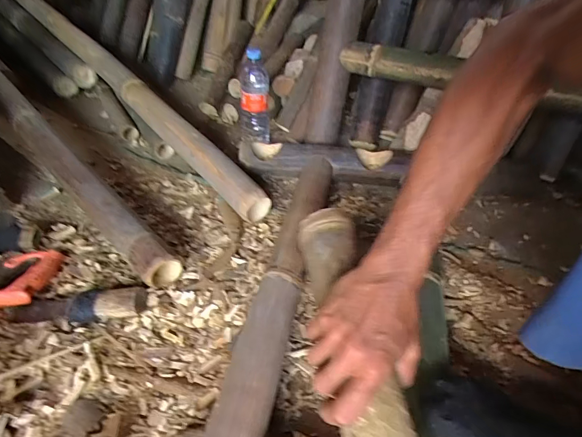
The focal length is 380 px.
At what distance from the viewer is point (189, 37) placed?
1.275 metres

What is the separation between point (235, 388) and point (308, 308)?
20.3 centimetres

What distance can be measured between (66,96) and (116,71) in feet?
1.097

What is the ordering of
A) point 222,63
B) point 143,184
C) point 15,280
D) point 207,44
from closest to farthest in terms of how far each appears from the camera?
point 15,280 < point 143,184 < point 222,63 < point 207,44

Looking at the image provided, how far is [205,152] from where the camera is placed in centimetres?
78.7

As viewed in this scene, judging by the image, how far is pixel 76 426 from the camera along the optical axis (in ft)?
1.543

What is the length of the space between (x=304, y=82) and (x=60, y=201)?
25.76 inches

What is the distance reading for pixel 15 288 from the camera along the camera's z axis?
0.602 m

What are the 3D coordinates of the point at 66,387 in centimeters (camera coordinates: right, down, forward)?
(-30.6, 23.0, 52.1)

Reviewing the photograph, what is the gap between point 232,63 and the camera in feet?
3.711

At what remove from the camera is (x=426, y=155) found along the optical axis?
1.181 ft

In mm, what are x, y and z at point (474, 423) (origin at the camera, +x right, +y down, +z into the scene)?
(190, 212, 395)

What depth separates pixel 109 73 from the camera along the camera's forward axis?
3.378 ft

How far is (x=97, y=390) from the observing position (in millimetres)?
514

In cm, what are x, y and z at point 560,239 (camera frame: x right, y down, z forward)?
(49.7, 3.9, 70.2)

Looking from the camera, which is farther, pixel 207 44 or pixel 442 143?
pixel 207 44

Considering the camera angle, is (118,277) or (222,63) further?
(222,63)

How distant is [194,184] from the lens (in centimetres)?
86.0

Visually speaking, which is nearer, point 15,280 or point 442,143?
point 442,143

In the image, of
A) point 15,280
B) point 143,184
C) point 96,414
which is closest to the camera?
point 96,414

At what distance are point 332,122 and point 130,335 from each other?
60.4 cm

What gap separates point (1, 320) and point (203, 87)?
3.046 ft

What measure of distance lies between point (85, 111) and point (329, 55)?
779 millimetres
